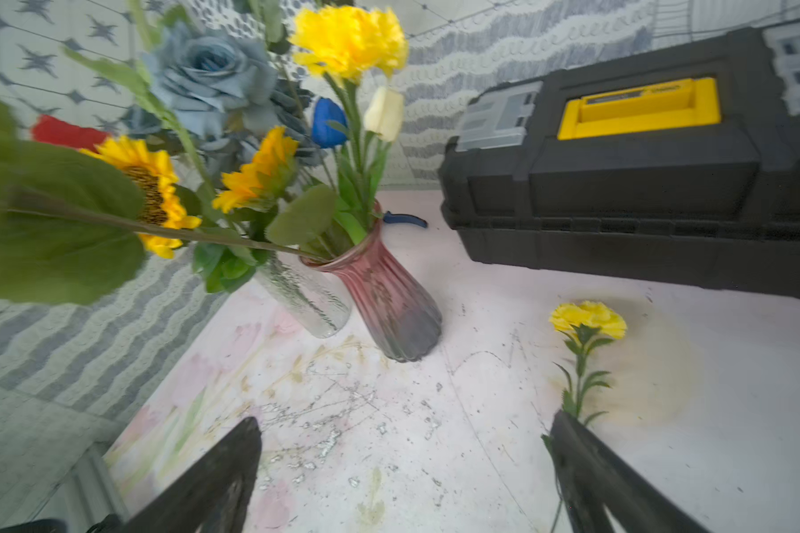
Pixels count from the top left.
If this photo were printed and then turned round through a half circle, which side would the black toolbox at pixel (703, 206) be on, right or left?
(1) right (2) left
(2) left
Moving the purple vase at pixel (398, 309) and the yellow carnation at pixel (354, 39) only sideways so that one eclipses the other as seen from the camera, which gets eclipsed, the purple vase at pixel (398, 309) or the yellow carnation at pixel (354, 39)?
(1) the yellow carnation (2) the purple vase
(2) the purple vase
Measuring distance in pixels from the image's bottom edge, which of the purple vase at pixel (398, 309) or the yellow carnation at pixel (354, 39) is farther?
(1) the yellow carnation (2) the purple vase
(1) the yellow carnation
